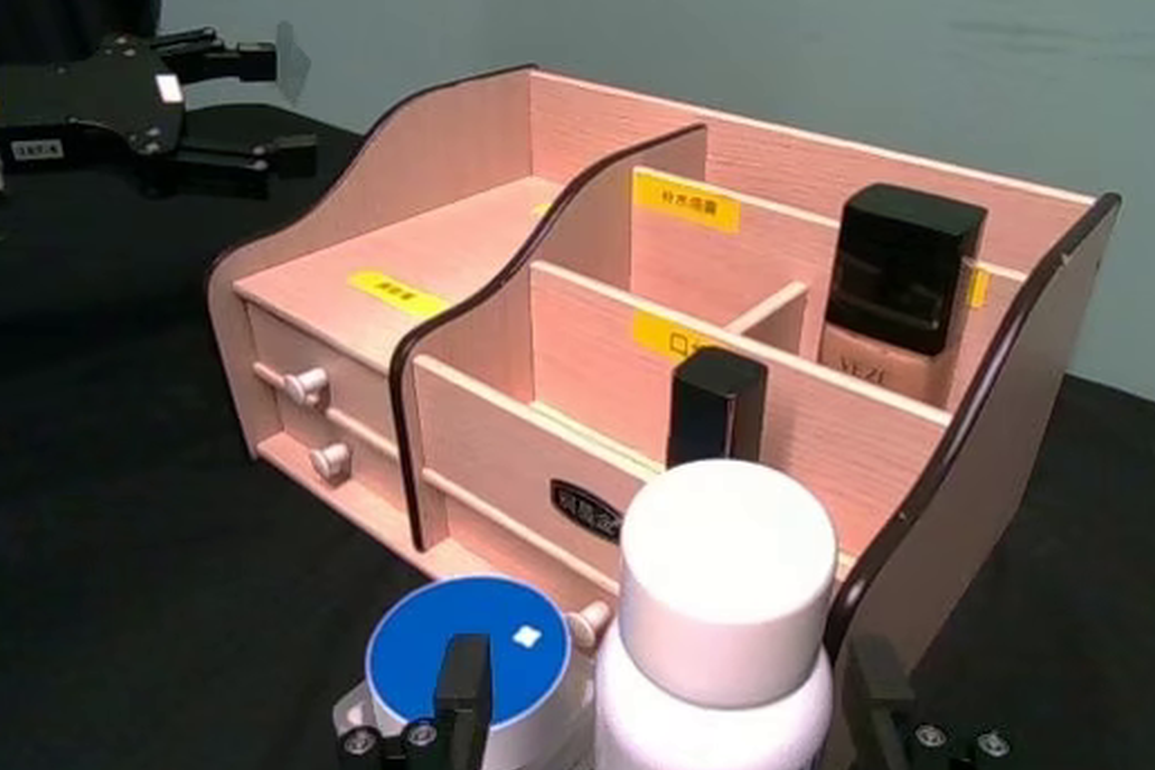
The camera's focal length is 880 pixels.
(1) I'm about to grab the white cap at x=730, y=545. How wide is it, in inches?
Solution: Approximately 1.3 in.
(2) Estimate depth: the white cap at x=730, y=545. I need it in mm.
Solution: Approximately 140 mm.
